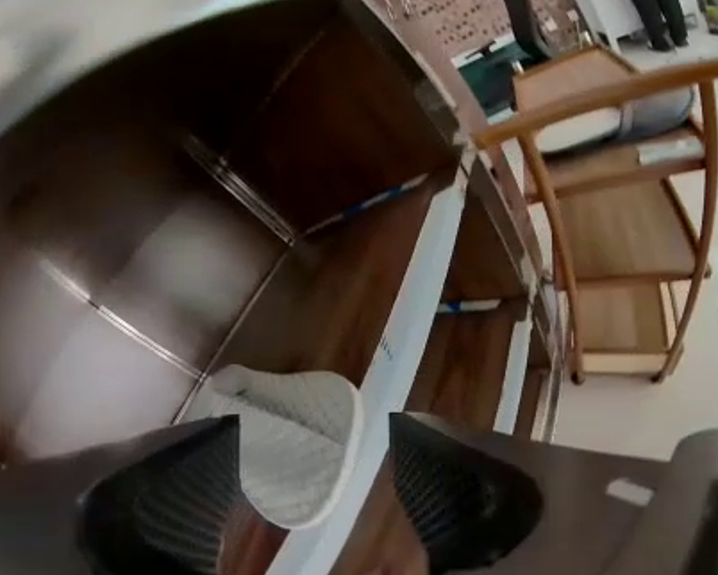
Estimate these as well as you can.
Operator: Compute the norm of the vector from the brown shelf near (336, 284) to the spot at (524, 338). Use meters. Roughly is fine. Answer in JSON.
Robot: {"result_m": 0.34}
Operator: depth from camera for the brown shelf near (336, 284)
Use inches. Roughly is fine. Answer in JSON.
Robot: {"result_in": 13}
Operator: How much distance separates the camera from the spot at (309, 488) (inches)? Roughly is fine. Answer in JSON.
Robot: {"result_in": 5}
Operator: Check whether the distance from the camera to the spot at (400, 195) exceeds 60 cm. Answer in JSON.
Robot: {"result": false}
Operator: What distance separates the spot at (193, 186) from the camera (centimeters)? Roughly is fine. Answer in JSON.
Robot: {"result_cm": 45}
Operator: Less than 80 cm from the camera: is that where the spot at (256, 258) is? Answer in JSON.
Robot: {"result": true}
